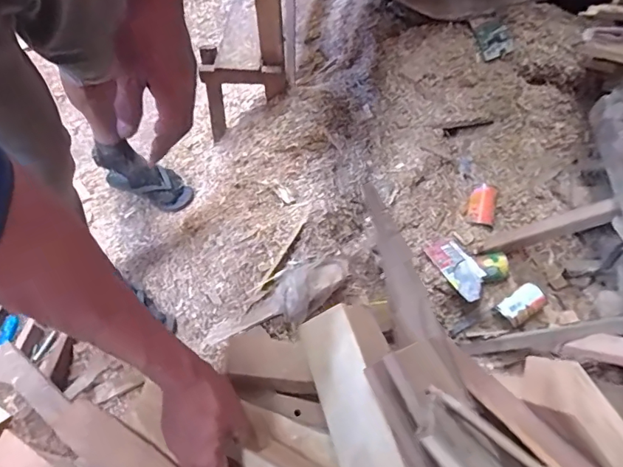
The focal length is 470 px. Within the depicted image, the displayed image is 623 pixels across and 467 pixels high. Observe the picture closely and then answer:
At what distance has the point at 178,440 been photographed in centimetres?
46.6

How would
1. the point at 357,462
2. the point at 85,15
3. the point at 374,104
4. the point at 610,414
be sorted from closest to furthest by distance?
1. the point at 357,462
2. the point at 610,414
3. the point at 85,15
4. the point at 374,104

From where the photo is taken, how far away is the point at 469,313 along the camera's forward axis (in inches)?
37.60

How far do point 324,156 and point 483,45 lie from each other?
1.365 ft

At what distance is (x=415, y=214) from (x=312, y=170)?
0.232 m

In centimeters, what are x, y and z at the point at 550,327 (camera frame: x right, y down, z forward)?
(44.2, 17.7, 95.0)

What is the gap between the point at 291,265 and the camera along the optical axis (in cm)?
86.9

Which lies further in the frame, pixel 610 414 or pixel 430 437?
pixel 610 414

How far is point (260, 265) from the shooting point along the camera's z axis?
883 millimetres

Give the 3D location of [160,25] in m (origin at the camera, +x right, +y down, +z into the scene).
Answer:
(-0.141, -0.192, 0.416)

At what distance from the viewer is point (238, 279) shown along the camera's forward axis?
0.889 m

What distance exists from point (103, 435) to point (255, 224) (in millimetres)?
465

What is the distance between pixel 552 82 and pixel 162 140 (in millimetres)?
930

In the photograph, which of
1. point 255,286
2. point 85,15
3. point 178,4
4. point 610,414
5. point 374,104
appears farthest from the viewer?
point 374,104

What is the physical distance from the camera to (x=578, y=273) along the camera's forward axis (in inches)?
40.23

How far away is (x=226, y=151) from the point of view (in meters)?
1.207

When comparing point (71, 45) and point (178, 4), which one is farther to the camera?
point (71, 45)

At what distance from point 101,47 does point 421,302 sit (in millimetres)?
637

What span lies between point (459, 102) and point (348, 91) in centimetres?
24.7

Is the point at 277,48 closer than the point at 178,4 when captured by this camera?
No

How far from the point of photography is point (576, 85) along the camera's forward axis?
1078 mm

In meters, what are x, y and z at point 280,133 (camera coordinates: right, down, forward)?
(-0.075, -0.224, 1.039)

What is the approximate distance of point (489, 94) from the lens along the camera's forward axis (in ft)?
3.558
